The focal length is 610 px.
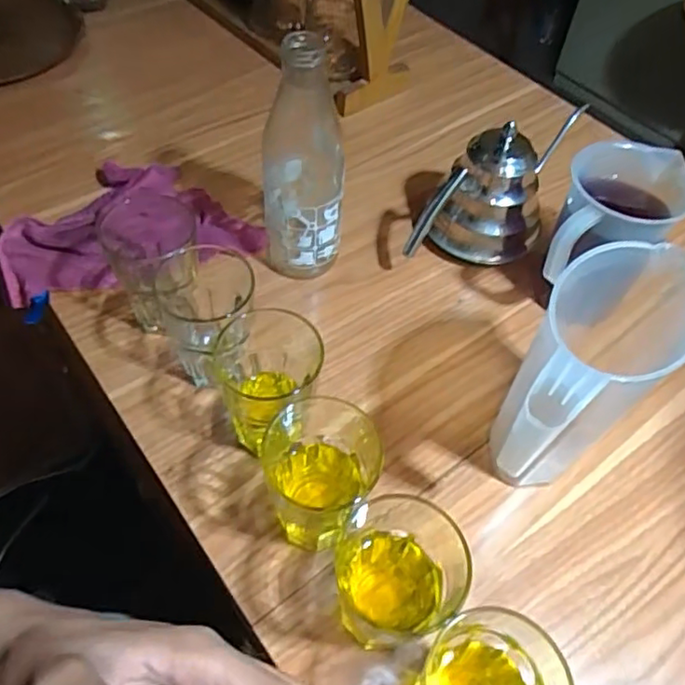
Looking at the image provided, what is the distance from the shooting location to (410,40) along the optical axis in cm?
105.7

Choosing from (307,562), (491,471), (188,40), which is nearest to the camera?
(307,562)

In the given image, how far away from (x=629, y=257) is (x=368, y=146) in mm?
482

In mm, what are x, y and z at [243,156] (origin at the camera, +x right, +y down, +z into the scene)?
(-138, -261, 847)

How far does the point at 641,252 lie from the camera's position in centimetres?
47.6

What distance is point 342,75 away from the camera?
0.916 meters

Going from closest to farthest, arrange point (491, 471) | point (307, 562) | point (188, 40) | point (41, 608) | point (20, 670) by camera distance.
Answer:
1. point (20, 670)
2. point (41, 608)
3. point (307, 562)
4. point (491, 471)
5. point (188, 40)

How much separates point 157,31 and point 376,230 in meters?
0.579

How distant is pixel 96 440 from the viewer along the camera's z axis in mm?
1523

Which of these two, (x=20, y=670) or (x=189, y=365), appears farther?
(x=189, y=365)

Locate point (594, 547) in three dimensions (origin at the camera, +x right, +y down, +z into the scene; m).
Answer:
(0.222, 0.180, 0.551)

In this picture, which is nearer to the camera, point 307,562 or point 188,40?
point 307,562

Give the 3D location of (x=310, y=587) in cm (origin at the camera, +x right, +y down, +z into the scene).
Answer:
(-2.6, 20.1, 51.5)

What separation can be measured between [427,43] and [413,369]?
68.1 cm

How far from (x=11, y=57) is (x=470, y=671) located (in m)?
1.049

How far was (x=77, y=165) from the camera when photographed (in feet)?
2.700

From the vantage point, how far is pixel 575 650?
505 millimetres

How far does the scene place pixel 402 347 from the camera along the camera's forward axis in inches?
26.27

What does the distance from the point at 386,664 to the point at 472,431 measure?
0.733 feet

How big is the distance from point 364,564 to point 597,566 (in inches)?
8.18

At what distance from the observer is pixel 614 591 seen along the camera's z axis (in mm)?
530

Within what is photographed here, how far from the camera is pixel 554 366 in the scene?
0.404 m

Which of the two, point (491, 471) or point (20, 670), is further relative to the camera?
point (491, 471)
